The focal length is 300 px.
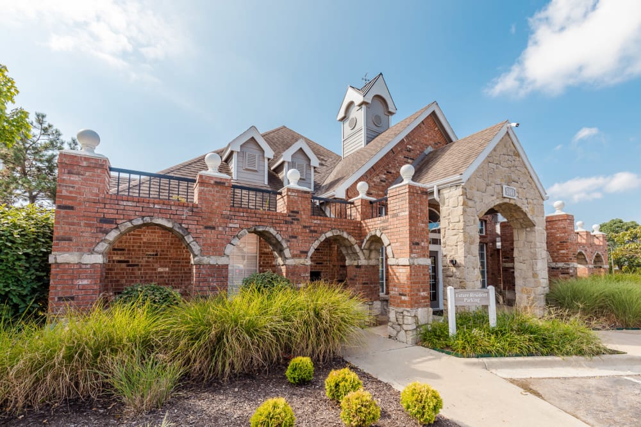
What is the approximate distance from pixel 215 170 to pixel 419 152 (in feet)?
27.5

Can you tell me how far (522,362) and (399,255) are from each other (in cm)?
298

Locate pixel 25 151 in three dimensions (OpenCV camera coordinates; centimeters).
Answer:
(-1377, -291, 1415)

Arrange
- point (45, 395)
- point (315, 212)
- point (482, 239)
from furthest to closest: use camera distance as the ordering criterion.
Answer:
point (482, 239) → point (315, 212) → point (45, 395)

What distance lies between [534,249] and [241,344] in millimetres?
9293

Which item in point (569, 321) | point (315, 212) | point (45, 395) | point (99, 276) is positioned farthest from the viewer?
point (315, 212)

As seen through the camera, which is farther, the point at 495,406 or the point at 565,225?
the point at 565,225

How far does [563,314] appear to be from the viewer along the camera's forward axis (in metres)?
8.42

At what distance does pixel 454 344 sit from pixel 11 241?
27.4 feet

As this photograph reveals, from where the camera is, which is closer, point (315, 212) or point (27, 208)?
point (27, 208)

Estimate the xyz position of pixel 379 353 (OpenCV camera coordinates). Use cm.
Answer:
(116, 273, 592)

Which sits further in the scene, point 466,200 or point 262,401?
point 466,200

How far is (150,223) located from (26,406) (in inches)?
129

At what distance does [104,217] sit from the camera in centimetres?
557

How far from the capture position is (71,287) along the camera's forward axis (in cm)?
520

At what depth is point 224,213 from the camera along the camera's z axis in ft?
22.1

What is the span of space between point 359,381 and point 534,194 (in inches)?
351

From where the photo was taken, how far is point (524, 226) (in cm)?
956

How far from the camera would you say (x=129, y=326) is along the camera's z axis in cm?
399

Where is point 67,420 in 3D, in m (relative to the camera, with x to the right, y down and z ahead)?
(-2.61, 2.15, 3.13)

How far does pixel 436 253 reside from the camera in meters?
11.1

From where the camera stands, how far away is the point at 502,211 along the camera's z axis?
960 cm

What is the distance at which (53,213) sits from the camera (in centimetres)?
634
